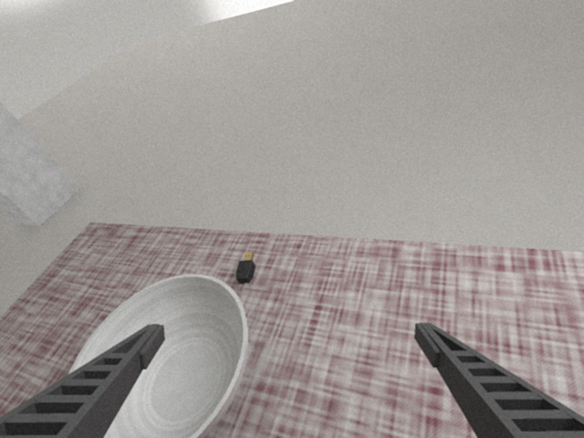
Query: Which one is closer to the lens, the bowl at (181,359) or pixel (376,214), in this image?
Result: the bowl at (181,359)
Query: How far does the camera sit from the plug at (245,268)?
Result: 1.1 ft
Query: camera to pixel (99,169) longer than camera to pixel (467,279)?
Result: yes
Query: For this image, is the camera closer to pixel (411,43) or not, when compared with pixel (533,118)?
Result: no
Query: Could you work out the distance between pixel (374,409) and the plug at (245,268)?
Result: 0.5 ft
Query: Estimate the distance between the camera and pixel (313,156).
Result: 5.3 ft
Query: Estimate, in the real 3D scene, the distance from pixel (411,43) to the bowl at (181,359).
Result: 8.1 ft
Query: Give me the depth of pixel (374,409).
Result: 0.7 ft
